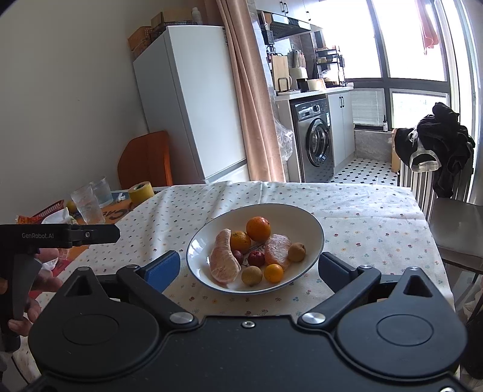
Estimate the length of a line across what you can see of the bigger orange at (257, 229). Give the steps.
True size: about 4.0 cm
Endpoints: (250, 238), (267, 220)
Size in pixels = sqrt((267 - 250)^2 + (238 - 220)^2) = 25 px
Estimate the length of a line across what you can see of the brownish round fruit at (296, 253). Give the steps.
True size: about 2.8 cm
Endpoints: (296, 242), (296, 262)
Size in pixels = 262 - 242 = 20 px
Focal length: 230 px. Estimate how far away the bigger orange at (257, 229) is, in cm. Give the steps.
Depth = focal length * true size / size in pixels = 230 * 4.0 / 25 = 36.8 cm
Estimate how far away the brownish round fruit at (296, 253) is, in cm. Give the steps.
Depth = focal length * true size / size in pixels = 230 * 2.8 / 20 = 32.2 cm
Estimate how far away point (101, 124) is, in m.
1.17
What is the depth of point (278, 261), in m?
0.30
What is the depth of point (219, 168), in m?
1.25
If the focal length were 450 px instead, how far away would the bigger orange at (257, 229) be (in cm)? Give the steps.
Depth = focal length * true size / size in pixels = 450 * 4.0 / 25 = 72.0 cm
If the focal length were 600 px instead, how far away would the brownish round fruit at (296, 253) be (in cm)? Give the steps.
Depth = focal length * true size / size in pixels = 600 * 2.8 / 20 = 84.0 cm
